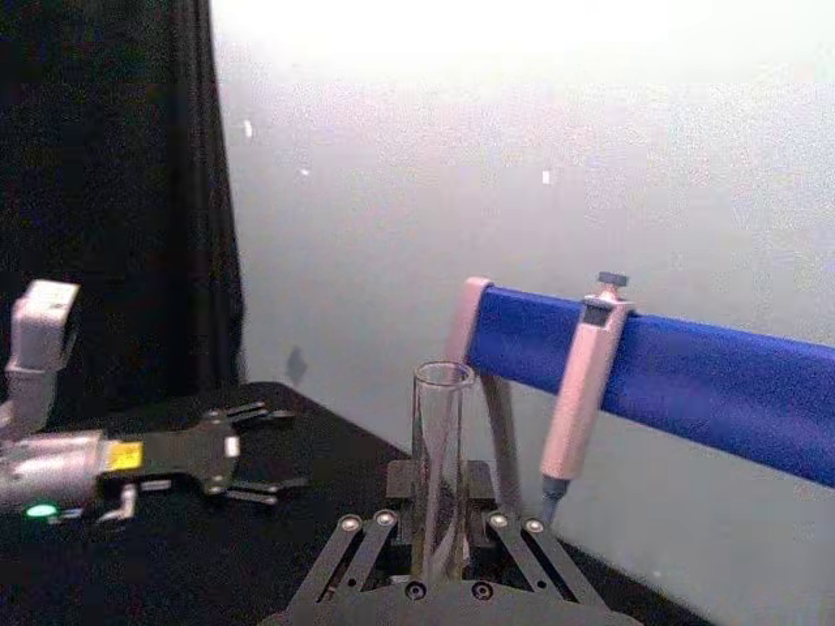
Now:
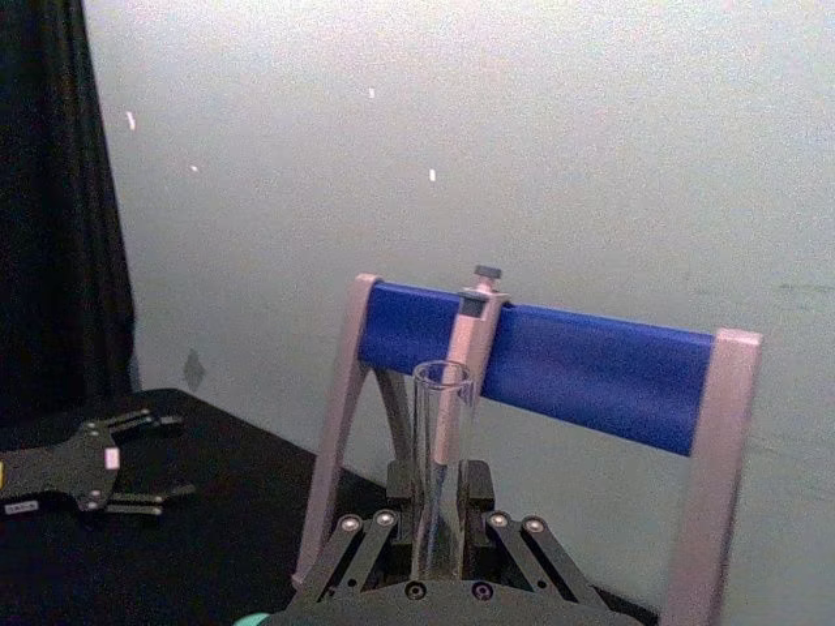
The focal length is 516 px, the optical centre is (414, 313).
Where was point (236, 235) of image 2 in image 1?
[342, 237]
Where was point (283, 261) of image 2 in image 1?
[388, 263]
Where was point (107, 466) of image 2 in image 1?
[228, 453]
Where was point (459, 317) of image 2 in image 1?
[581, 326]
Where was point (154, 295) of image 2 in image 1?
[263, 293]
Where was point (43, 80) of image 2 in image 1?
[175, 96]
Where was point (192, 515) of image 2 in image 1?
[299, 505]
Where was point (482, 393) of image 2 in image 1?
[602, 406]
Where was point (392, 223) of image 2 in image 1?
[500, 227]
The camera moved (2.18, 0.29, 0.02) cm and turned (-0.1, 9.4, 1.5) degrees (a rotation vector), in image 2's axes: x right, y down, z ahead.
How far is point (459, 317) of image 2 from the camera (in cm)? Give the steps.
In image 1: (581, 326)
Lens distortion: small
Corrected for the turn = (581, 326) rotated by (0.1, -9.4, -1.5) degrees = (492, 321)
Disparity in x = 492 - 459 = 33 px
Pixels from centre = 492 - 414 = 78 px
Depth = (focal length × move right - pixels from centre × move ahead) / disparity = (516 × 2.18 - 78 × 0.02) / 33 = (1124.88 - 1.56) / 33 = 1123.32 / 33 = 34.0 cm
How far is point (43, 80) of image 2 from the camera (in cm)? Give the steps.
In image 1: (175, 96)
Lens distortion: small
Corrected for the turn = (175, 96) rotated by (0.1, -9.4, -1.5) degrees = (56, 82)
Disparity in x = 56 - 43 = 13 px
Pixels from centre = 56 - 414 = -358 px
Depth = (focal length × move right - pixels from centre × move ahead) / disparity = (516 × 2.18 - (-358) × 0.02) / 13 = (1124.88 - (-7.16)) / 13 = 1132.04 / 13 = 87.1 cm
